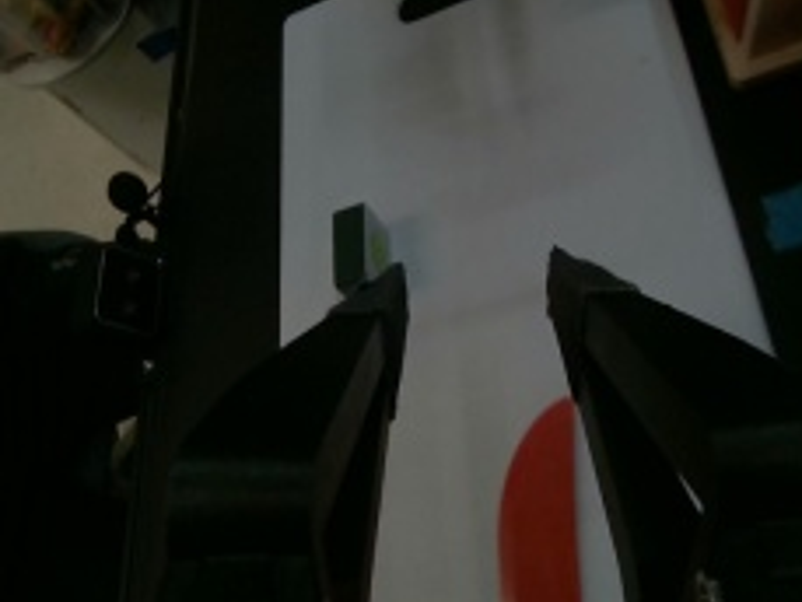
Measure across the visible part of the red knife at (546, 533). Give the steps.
Actual size ~ 3.8 cm
Opposite edges: (497, 535), (574, 532)
Size in the image = sqrt((574 - 497)**2 + (535 - 532)**2) = 77 px
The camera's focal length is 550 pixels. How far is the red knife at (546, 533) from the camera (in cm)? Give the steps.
Distance = focal length * actual size / size in the image = 550 * 3.8 / 77 = 27.1 cm
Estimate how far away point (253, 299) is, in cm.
37.0
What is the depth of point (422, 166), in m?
0.365
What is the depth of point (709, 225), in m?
0.296
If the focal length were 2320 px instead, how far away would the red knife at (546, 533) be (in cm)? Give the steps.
Distance = focal length * actual size / size in the image = 2320 * 3.8 / 77 = 114.5 cm
